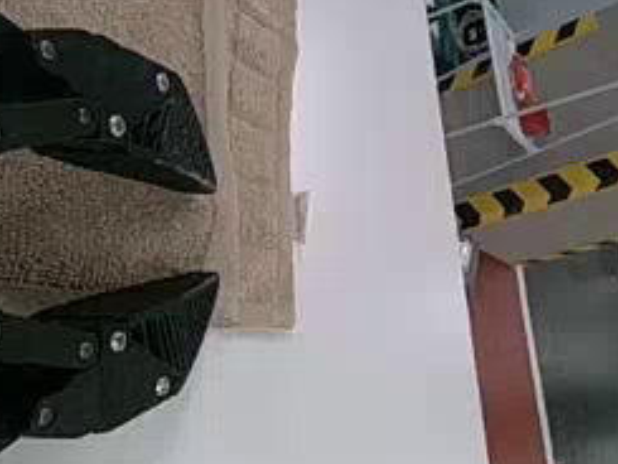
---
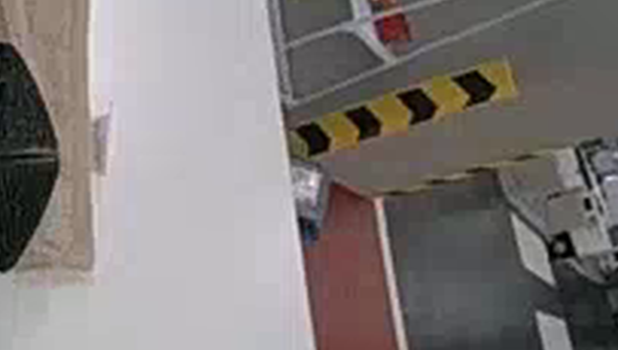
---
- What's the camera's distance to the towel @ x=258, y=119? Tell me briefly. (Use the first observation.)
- Estimated at 261 mm.
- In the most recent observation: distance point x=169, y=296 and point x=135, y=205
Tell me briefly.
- Roughly 43 mm in a straight line.
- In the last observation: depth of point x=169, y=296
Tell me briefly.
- It's 293 mm away.
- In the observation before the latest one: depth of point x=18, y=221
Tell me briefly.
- About 174 mm from the camera.
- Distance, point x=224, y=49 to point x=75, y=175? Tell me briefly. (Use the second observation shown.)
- That's roughly 171 mm.
